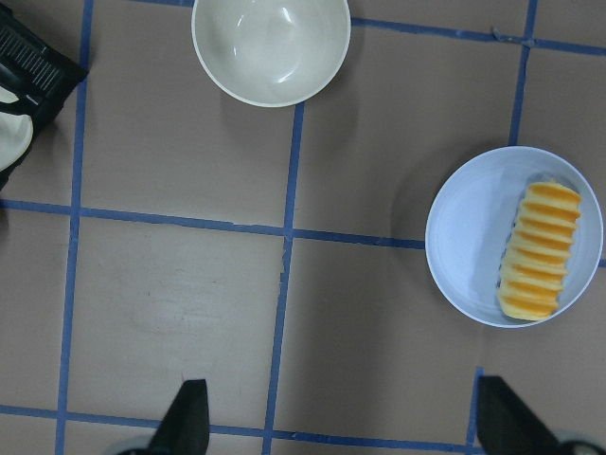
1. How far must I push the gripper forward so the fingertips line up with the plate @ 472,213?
34.7 centimetres
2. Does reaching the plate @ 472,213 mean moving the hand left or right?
right
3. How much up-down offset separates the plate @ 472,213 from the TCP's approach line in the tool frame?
3.6 centimetres up
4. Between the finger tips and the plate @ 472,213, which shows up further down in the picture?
the finger tips
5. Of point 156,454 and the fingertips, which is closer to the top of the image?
the fingertips
